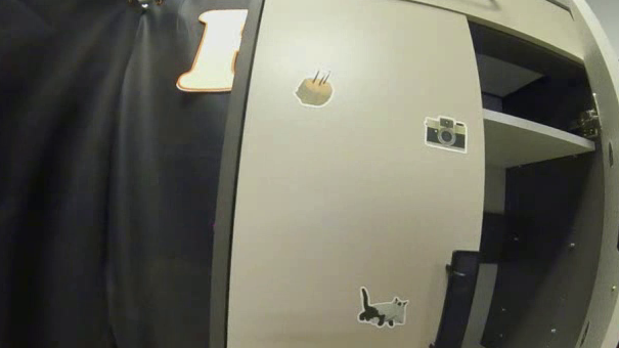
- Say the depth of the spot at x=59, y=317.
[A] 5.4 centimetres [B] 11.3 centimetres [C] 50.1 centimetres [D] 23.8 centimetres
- C
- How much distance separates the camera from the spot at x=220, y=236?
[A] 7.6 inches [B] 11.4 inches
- B
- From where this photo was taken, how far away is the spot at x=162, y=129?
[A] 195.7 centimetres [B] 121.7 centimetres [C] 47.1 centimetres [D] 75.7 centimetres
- D
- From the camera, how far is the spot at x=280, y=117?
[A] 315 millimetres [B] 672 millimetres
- A
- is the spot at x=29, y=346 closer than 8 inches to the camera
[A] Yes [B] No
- B
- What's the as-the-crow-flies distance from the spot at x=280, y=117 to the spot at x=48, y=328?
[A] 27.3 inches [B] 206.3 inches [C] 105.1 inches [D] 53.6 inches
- A
